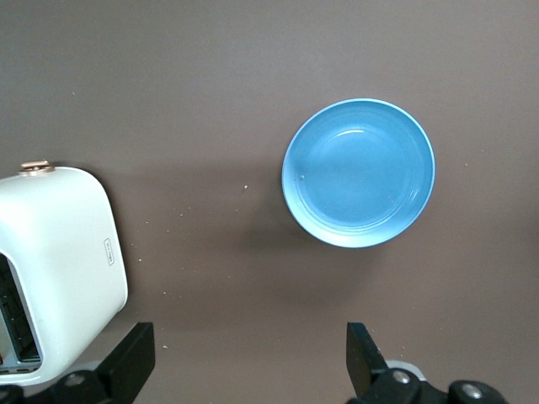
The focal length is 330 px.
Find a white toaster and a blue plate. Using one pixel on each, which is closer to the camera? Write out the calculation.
White toaster: at (60, 261), depth ~ 35.0 cm
Blue plate: at (360, 172), depth ~ 44.4 cm
Comparison: 35.0 < 44.4
Closer to the camera: white toaster
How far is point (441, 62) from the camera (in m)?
0.410
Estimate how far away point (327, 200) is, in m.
0.456
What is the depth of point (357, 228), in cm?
46.0
